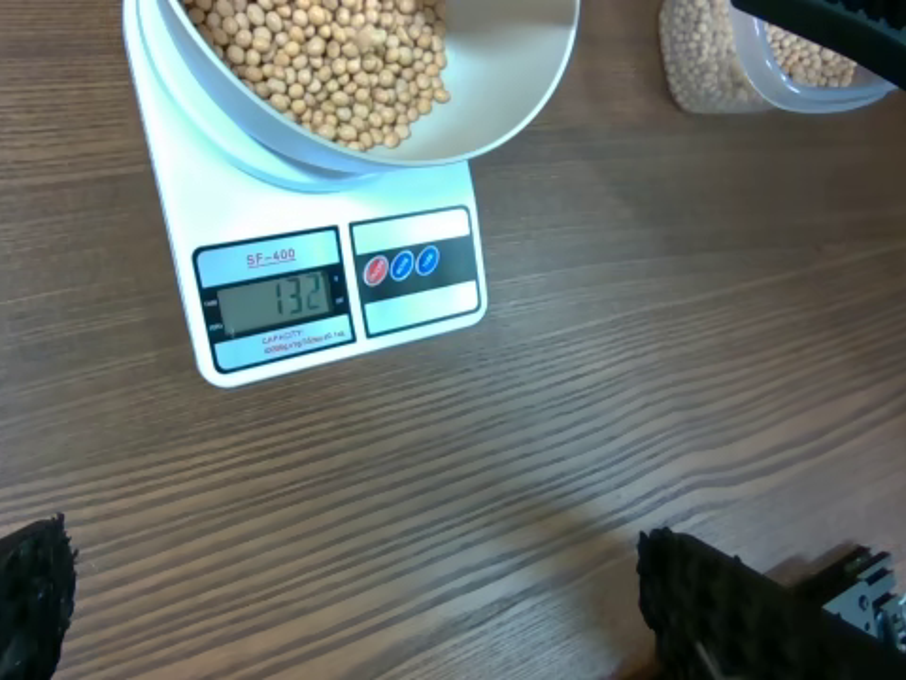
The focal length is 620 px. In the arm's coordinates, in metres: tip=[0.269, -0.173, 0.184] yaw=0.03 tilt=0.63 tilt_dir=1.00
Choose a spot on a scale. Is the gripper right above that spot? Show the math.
Scale: at (329, 257)
Spot straight below the gripper: (200, 436)
Error right in the picture ≈ 0.052 m
Error up in the picture ≈ 0.082 m
Picture right, in the arm's axes = (cos(yaw), sin(yaw)) = (cos(0.03), sin(0.03)) = (1.000, 0.030)
Picture up, in the arm's axes = (-sin(yaw), cos(yaw)) = (-0.030, 1.000)
Move = error right · picture right + error up · picture up = 0.052 · (1.000, 0.030) + 0.082 · (-0.030, 1.000) = (0.050, 0.084) m
Goal = tip + move = (0.269, -0.173) + (0.050, 0.084) = (0.319, -0.089) m
Length of the move = √(0.050² + 0.084²) = 0.098 m
Lined up (within 0.02 m)? 0.098 ≥ 0.02, so no
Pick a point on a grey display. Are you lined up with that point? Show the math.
Grey display: at (270, 303)
Spot straight below the gripper: (200, 436)
Error right in the picture ≈ 0.026 m
Error up in the picture ≈ 0.060 m
Picture right, in the arm's axes = (cos(yaw), sin(yaw)) = (cos(0.03), sin(0.03)) = (1.000, 0.030)
Picture up, in the arm's axes = (-sin(yaw), cos(yaw)) = (-0.030, 1.000)
Move = error right · picture right + error up · picture up = 0.026 · (1.000, 0.030) + 0.060 · (-0.030, 1.000) = (0.024, 0.061) m
Goal = tip + move = (0.269, -0.173) + (0.024, 0.061) = (0.293, -0.112) m
Length of the move = √(0.024² + 0.061²) = 0.066 m
Lined up (within 0.02 m)? 0.066 ≥ 0.02, so no
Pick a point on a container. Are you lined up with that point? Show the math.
Container: at (510, 38)
Spot straight below the gripper: (200, 436)
Error right in the picture ≈ 0.114 m
Error up in the picture ≈ 0.173 m
Picture right, in the arm's axes = (cos(yaw), sin(yaw)) = (cos(0.03), sin(0.03)) = (1.000, 0.030)
Picture up, in the arm's axes = (-sin(yaw), cos(yaw)) = (-0.030, 1.000)
Move = error right · picture right + error up · picture up = 0.114 · (1.000, 0.030) + 0.173 · (-0.030, 1.000) = (0.109, 0.176) m
Goal = tip + move = (0.269, -0.173) + (0.109, 0.176) = (0.378, 0.003) m
Length of the move = √(0.109² + 0.176²) = 0.207 m
Lined up (within 0.02 m)? 0.207 ≥ 0.02, so no
